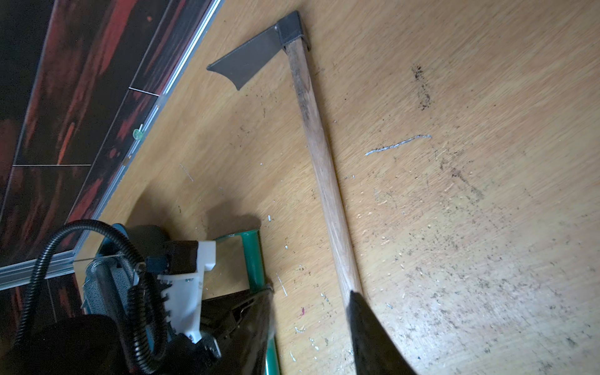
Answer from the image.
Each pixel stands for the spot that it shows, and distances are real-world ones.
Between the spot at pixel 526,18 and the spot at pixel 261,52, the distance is 10in.
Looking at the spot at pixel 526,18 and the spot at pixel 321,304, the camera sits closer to the spot at pixel 526,18.
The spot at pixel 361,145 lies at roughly 9in from the camera.
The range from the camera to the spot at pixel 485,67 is 7in.
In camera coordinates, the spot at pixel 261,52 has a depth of 11in.
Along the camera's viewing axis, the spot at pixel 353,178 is 10in out.
